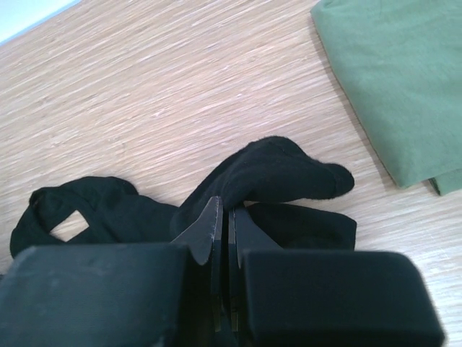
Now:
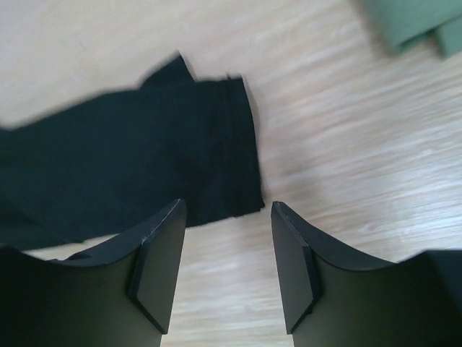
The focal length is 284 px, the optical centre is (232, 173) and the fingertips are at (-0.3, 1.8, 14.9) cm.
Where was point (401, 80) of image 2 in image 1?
[407, 208]
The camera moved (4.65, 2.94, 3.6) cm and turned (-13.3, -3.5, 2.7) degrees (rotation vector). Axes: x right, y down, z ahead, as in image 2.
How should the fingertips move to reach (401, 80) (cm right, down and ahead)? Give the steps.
Same point in image 1: (407, 208)
Lens distortion: small
With the camera's turn undone = (407, 208) rotated by (13.3, 3.5, -2.7) degrees = (432, 133)
Parallax in y = 133 − 80 = 53 px
Pixels from centre = 133 − 173 = -40 px
Depth = (focal length × move down − pixels from centre × move ahead) ÷ parallax = (284 × 2.94 − (-40) × 3.6) ÷ 53 = (834.96 − (-144)) ÷ 53 = 978.96 ÷ 53 = 18.5 cm
Right of the camera ≈ 11.2 cm
Down from the camera ≈ -6.1 cm
Offset = (right, down, depth) − fingertips = (11.2, -6.1, 18.5) − (-0.3, 1.8, 14.9) = (11.5, -7.9, 3.6) cm
Would the fingertips close on that exact spot? no
